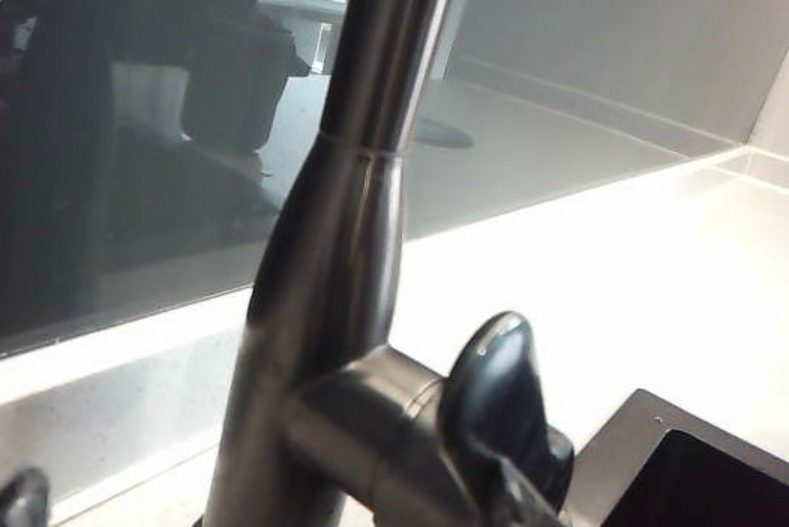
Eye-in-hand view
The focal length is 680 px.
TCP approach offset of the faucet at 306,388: 6.8 cm
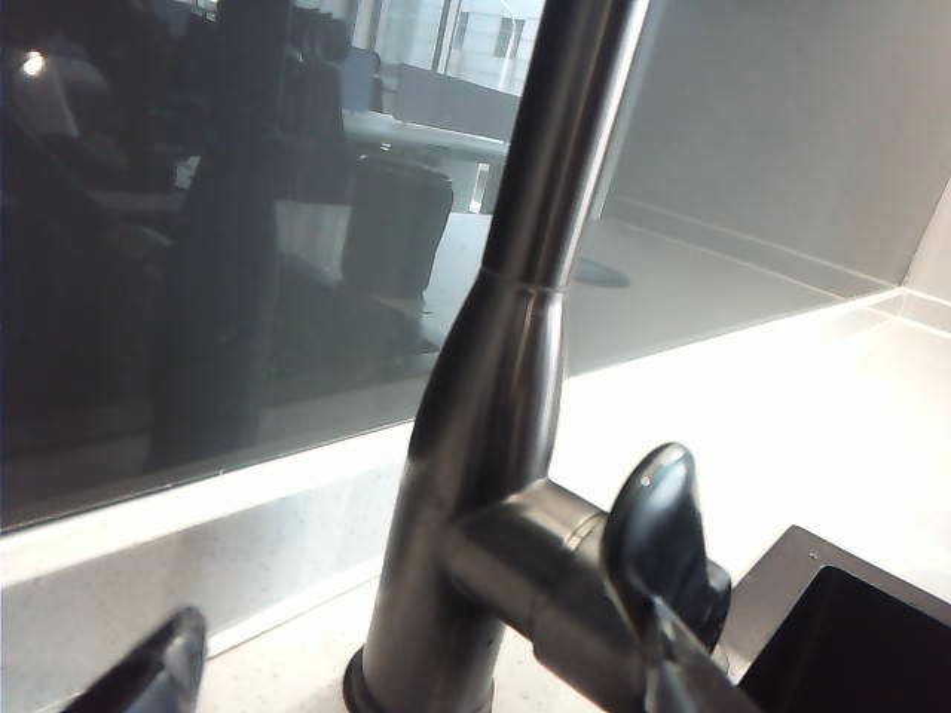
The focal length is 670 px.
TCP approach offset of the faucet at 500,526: 6.6 cm
